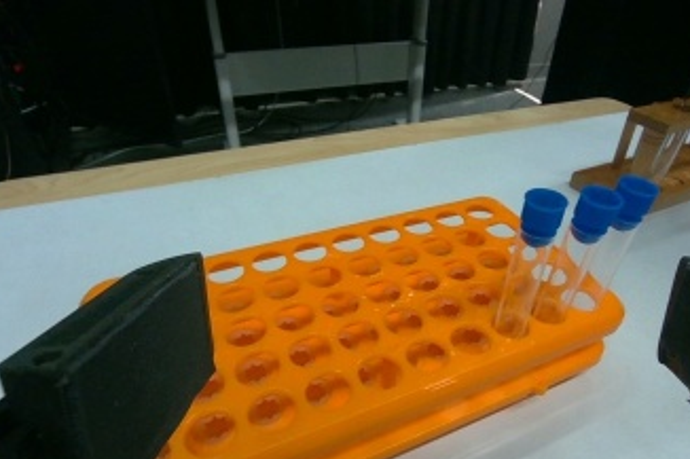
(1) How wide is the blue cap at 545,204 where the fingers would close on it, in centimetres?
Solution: 1.5 centimetres.
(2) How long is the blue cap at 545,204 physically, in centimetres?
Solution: 2.3 centimetres.
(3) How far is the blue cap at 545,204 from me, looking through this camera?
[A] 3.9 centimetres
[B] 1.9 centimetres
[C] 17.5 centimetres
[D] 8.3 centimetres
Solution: [C] 17.5 centimetres
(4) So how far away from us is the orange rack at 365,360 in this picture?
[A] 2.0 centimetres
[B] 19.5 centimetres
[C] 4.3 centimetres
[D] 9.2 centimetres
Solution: [B] 19.5 centimetres
